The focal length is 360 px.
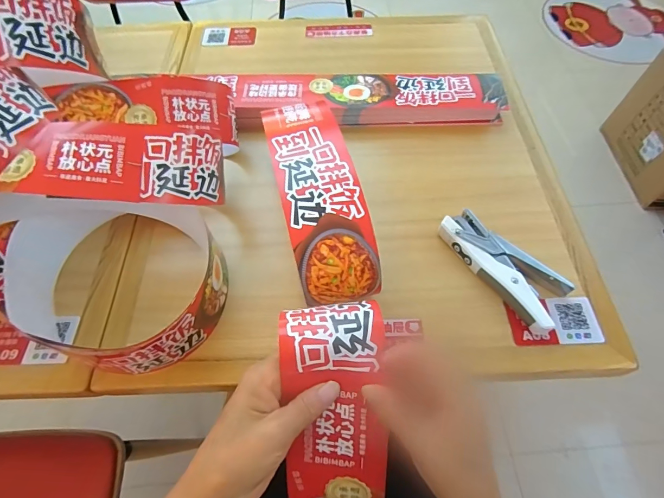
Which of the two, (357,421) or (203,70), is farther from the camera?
(203,70)

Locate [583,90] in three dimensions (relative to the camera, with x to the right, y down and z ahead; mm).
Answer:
(1243, -781, 1794)

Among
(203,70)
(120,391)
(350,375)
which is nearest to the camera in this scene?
(350,375)

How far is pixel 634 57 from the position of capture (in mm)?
1705

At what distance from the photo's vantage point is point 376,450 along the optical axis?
278mm

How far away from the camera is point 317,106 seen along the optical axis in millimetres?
436

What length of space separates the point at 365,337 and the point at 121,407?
1079 millimetres

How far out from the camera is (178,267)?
467 millimetres

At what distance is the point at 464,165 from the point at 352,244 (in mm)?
285

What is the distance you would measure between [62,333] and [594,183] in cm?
212.1

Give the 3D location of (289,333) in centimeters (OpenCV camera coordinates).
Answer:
(-3.2, 6.3, 26.9)

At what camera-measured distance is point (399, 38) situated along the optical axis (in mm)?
691

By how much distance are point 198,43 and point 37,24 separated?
0.39 meters

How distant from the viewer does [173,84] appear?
45.1cm

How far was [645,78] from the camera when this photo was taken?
4.292ft

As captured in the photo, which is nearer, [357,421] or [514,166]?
[357,421]

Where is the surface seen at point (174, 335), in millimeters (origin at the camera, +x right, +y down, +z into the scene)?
(-154, 85, 355)

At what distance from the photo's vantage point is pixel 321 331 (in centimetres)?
27.2

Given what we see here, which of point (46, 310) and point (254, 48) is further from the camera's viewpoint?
point (254, 48)

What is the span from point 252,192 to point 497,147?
1.238ft

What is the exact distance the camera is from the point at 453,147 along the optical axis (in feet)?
1.83

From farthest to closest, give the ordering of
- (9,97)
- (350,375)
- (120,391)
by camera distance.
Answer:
(120,391) > (9,97) > (350,375)

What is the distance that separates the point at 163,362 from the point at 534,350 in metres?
0.41
